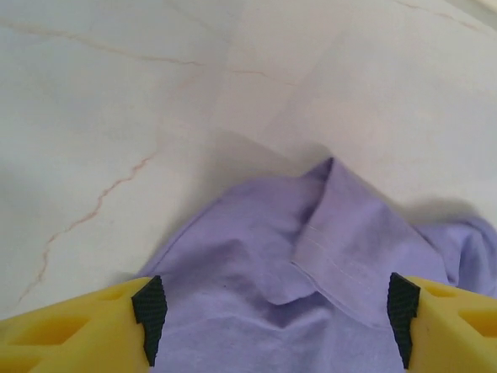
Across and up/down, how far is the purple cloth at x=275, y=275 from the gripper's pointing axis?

Right: 0.1 centimetres and down: 7.1 centimetres

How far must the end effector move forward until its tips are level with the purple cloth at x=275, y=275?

8.2 centimetres

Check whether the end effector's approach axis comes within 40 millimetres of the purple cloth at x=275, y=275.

No

